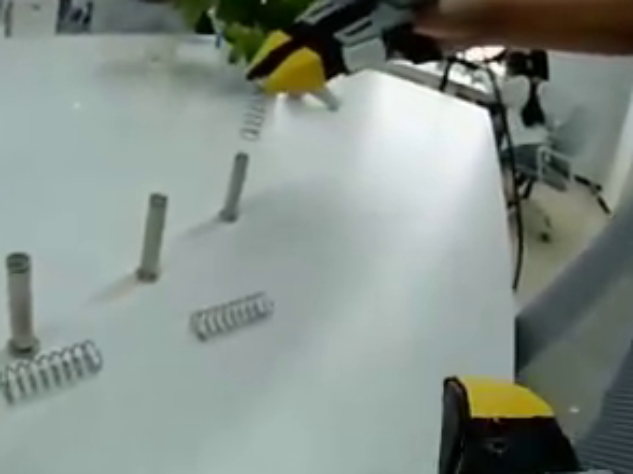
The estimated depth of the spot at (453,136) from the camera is 98.2 centimetres.
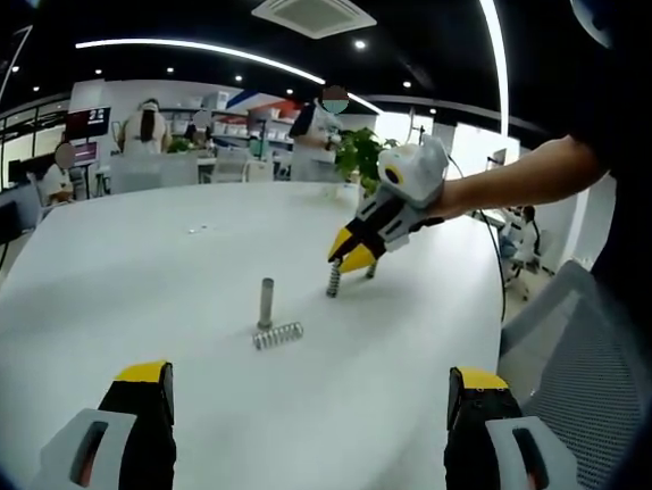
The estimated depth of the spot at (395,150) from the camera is 25.9 centimetres.
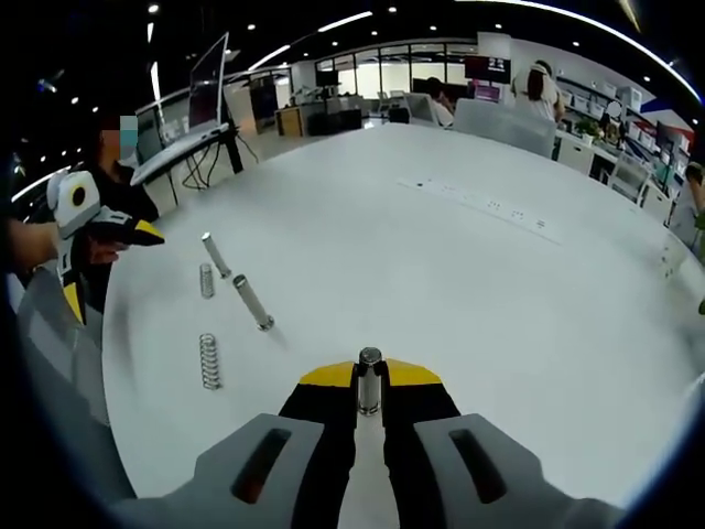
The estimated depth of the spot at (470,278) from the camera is 22.1 centimetres.
